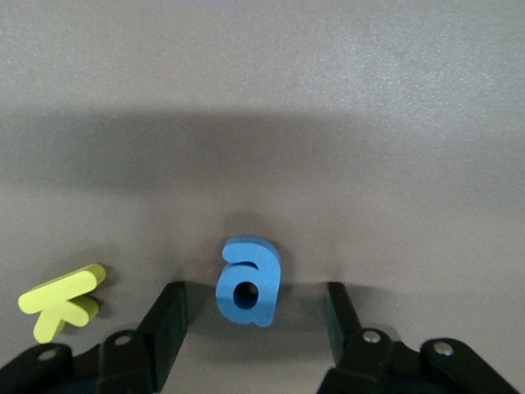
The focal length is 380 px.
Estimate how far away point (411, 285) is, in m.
0.150
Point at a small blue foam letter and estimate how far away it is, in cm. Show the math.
Location: (249, 284)
Endpoints: (241, 323), (256, 237)
Size in the image = √((256 − 241)² + (323 − 237)²) = 87 px
Physical size ≈ 3.4 cm
Distance from the camera = focal length × physical size ÷ size in the image = 380 × 3.4 ÷ 87 = 14.9 cm
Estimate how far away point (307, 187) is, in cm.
14.6
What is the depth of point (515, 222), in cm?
14.6
